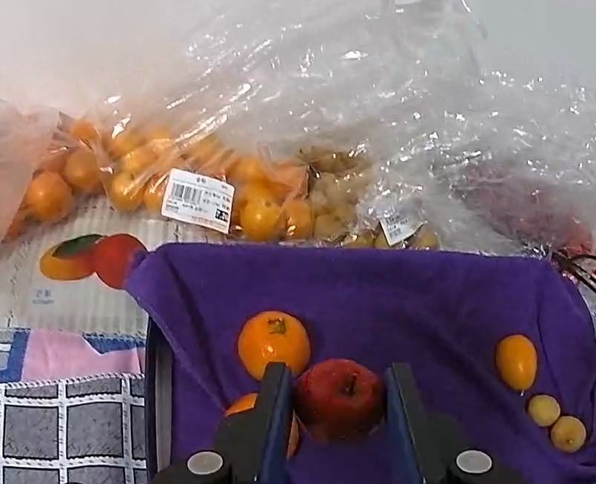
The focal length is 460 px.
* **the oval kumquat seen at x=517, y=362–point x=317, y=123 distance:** 23 cm
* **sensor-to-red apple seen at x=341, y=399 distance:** 11 cm
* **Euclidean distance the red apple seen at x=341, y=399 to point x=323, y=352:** 19 cm
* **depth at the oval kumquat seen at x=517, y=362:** 29 cm
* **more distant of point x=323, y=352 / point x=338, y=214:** point x=338, y=214
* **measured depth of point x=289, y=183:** 35 cm
